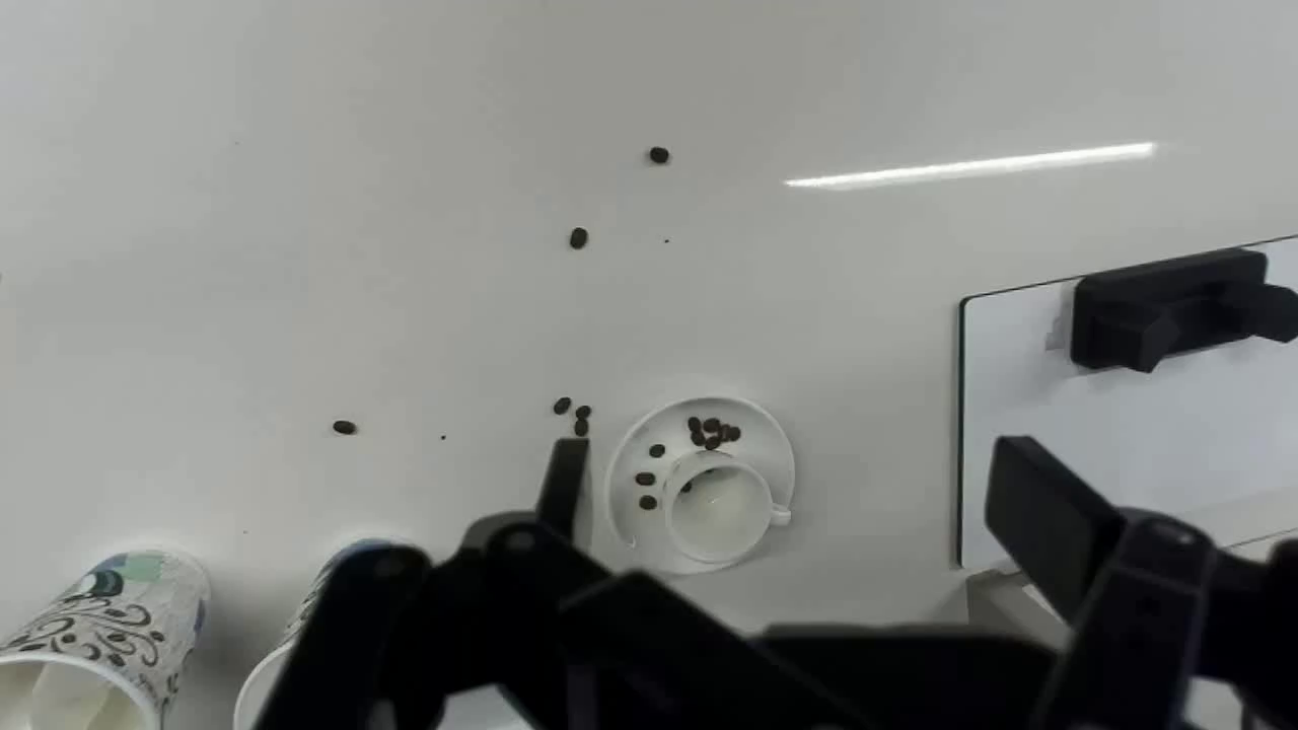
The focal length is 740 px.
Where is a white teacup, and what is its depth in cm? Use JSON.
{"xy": [723, 510], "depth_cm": 47.3}
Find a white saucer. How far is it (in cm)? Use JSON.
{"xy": [764, 447], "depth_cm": 46.7}
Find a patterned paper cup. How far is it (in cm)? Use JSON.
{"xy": [92, 660], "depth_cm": 33.3}
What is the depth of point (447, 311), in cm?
40.8
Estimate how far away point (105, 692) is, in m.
0.363
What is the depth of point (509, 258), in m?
0.406
